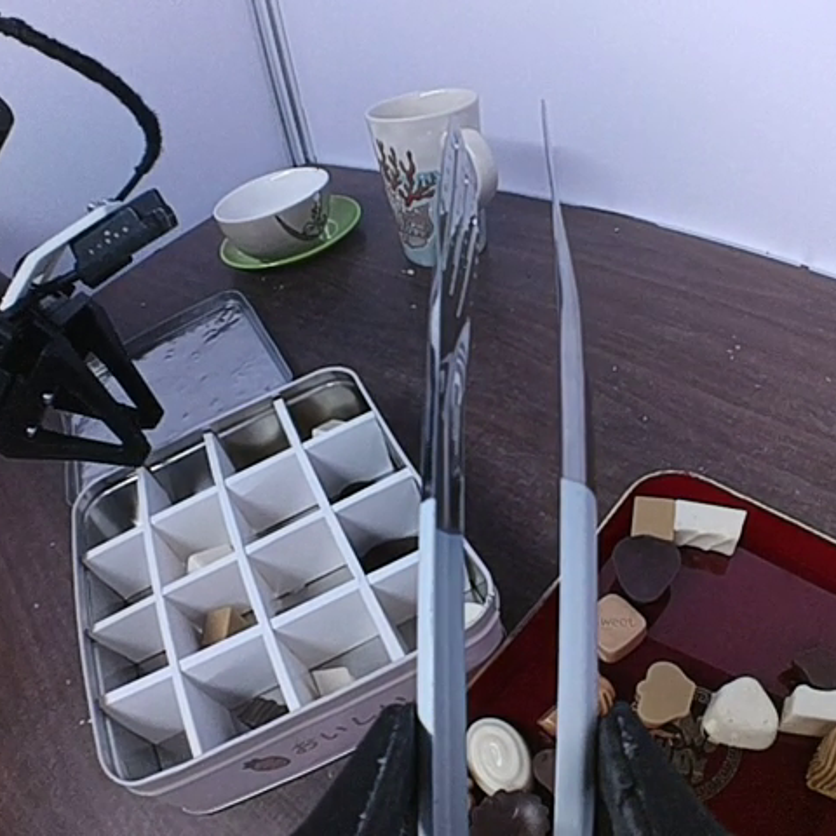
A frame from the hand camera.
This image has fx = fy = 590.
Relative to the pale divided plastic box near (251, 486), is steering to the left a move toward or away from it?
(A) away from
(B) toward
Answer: (B)
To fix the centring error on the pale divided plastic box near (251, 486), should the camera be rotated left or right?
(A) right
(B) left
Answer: (B)
